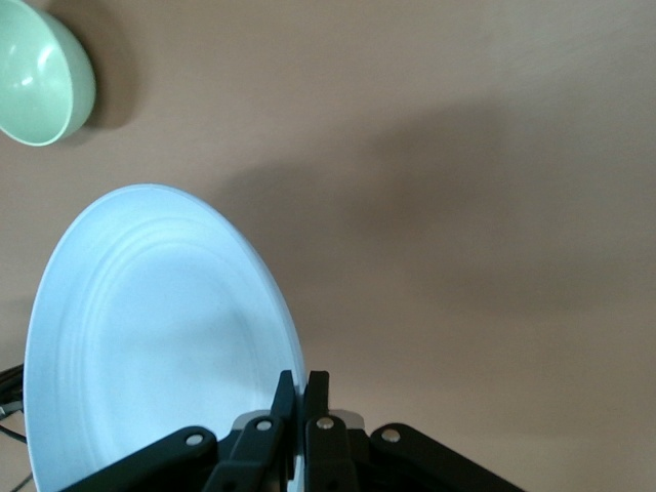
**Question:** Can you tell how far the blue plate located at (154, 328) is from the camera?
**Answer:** Somewhere near 8.4 inches.

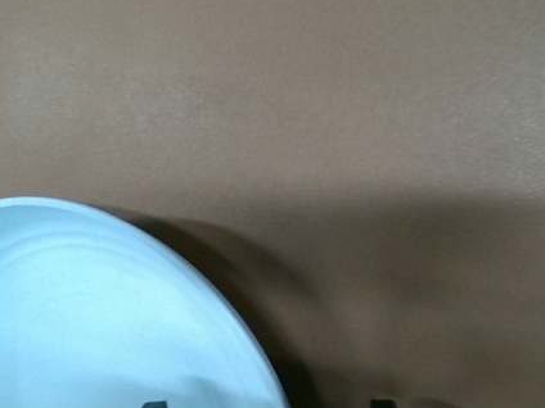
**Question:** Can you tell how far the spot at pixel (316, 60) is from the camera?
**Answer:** Somewhere near 6.5 inches.

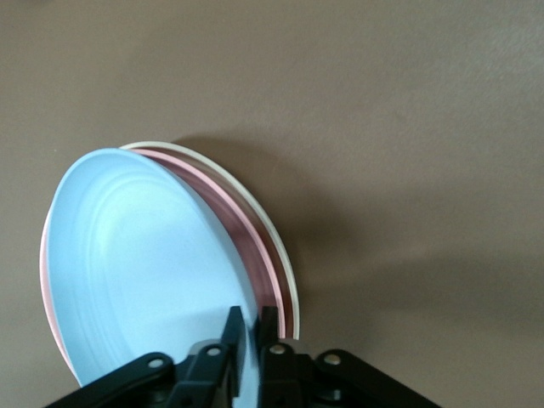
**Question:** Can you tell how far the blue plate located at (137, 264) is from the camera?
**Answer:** Somewhere near 8.3 inches.

